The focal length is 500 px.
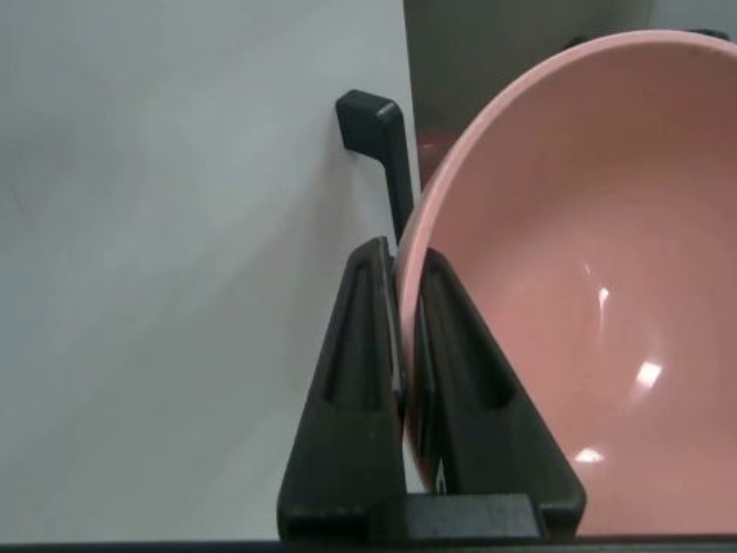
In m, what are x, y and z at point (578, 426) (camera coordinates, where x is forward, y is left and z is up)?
(0.152, -0.064, -0.045)

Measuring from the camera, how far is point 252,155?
141 millimetres

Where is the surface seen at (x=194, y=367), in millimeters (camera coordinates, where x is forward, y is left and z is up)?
(157, 55, -29)

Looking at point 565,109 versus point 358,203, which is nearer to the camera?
point 565,109

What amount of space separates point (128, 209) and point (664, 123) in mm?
134

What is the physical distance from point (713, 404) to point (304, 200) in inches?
5.48

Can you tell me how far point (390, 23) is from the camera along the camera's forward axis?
0.538 ft

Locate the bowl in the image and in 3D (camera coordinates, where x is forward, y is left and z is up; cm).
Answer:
(639, 277), at (15.4, -8.3, 0.0)

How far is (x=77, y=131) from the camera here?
103mm

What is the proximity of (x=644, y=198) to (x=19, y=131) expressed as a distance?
0.507 feet

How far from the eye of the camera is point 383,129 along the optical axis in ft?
0.501

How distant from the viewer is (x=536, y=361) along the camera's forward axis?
0.151m

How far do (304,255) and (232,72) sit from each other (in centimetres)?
6.9

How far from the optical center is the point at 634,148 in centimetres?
13.5

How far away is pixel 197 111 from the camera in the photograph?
0.401 ft

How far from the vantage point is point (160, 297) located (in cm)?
13.6

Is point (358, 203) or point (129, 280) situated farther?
point (358, 203)
